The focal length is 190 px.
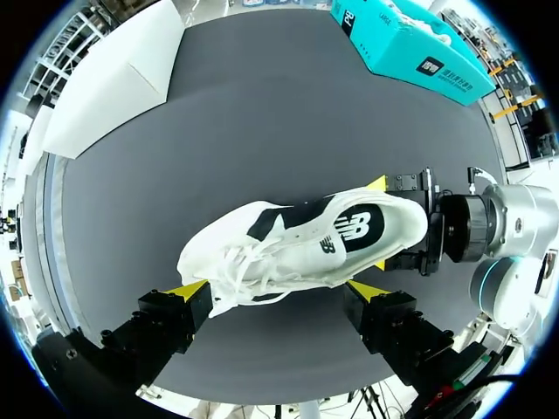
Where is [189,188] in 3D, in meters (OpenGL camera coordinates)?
(-0.132, 0.038, -0.253)

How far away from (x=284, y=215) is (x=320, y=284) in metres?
0.079

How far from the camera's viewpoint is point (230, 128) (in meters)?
0.253

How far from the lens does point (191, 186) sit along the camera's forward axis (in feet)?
0.829

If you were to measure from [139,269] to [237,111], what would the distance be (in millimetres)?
321

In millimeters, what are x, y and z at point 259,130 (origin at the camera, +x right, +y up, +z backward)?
(-27, 124, -253)

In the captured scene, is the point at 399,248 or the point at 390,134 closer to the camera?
the point at 399,248

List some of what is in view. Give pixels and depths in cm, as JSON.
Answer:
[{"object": "sneaker", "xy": [297, 245], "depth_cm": 17.3}]

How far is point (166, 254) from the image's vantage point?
25.2cm

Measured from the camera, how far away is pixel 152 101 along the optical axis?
235 millimetres

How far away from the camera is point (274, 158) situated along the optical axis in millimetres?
252

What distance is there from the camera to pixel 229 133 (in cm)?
25.3

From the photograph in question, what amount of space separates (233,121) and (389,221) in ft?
0.857

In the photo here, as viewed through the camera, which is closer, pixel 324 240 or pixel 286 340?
pixel 324 240

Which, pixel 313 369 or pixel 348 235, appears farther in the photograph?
pixel 313 369

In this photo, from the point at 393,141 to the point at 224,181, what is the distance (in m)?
0.282

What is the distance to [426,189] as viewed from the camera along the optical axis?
16.9 centimetres

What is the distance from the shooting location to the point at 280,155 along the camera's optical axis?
0.827ft
